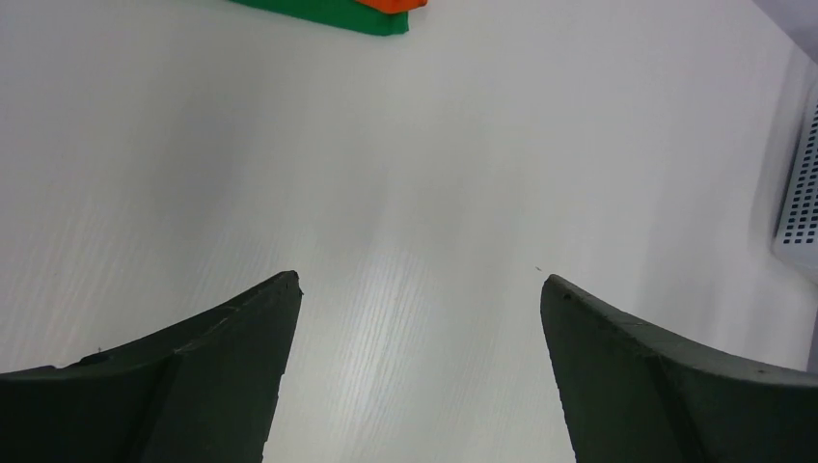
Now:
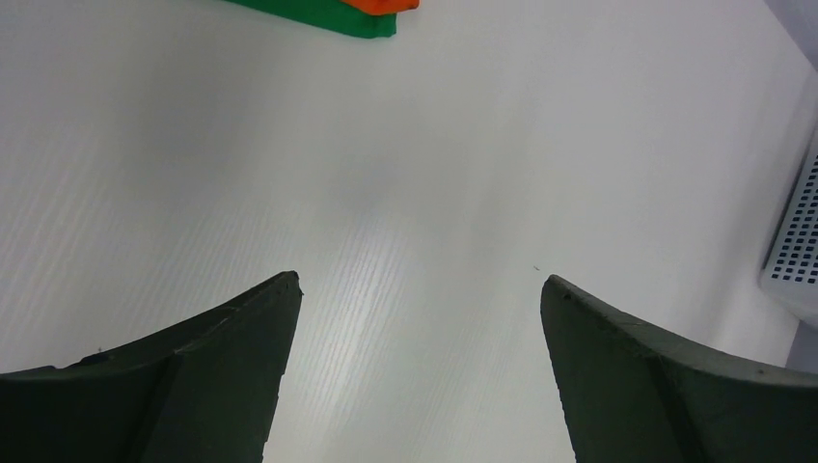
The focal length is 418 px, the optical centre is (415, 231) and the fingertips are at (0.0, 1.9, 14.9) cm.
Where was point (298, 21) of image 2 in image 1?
[316, 22]
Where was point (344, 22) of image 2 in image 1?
[361, 21]
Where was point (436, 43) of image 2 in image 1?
[444, 38]
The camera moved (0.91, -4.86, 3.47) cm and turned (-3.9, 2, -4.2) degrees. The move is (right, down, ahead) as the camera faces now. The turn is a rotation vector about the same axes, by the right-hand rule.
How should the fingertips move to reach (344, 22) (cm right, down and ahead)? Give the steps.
In image 1: (361, 21)
Lens distortion: small
Corrected for the turn = (361, 21) rotated by (3.9, -2, 4.2) degrees = (361, -21)
Parallax in y = -21 - 22 = -43 px
Pixels from centre = -21 - 231 = -252 px
Depth = (focal length * move down - pixels from centre * move ahead) / parallax = (418 * (-4.86) - (-252) * 3.47) / (-43) = (-2031.48 - (-874.44)) / (-43) = -1157.04 / (-43) = 26.9 cm
Right of the camera = (x - centre x) * depth / focal length = (344 - 415) * 26.9 / 418 = -4.6 cm
Down from the camera = (y - centre y) * depth / focal length = (22 - 231) * 26.9 / 418 = -13.4 cm
From the fingertips = (right, down, depth) - fingertips = (-4.6, -13.4, 26.9) - (0.0, 1.9, 14.9) = (-4.6, -15.3, 12.0) cm
Is that point where the fingertips would close? no
